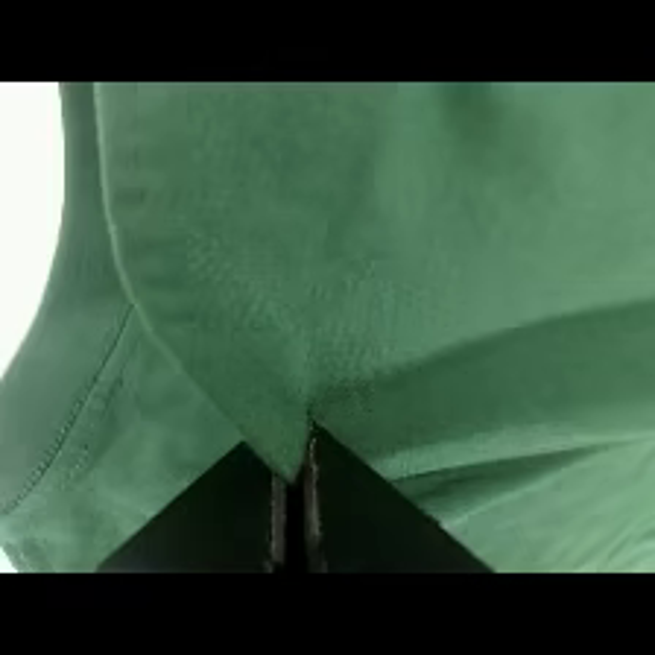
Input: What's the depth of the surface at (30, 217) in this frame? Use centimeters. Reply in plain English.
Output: 16.4cm or so.
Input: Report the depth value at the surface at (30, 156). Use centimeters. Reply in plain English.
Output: 15.7cm, roughly.
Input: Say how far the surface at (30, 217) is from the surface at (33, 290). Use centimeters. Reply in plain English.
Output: Just about 1.9cm.
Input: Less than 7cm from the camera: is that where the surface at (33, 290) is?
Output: no
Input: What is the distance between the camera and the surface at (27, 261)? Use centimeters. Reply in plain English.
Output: Looks like 17.3cm.
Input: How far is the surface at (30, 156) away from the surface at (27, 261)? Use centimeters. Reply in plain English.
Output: Close to 2.8cm.
